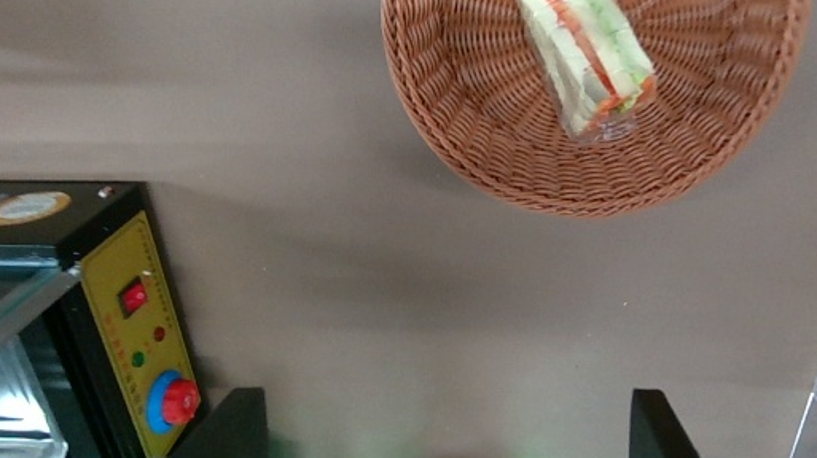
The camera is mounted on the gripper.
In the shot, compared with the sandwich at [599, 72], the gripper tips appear lower.
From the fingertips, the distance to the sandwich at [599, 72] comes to 25.9 centimeters.
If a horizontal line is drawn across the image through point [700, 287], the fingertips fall below it.
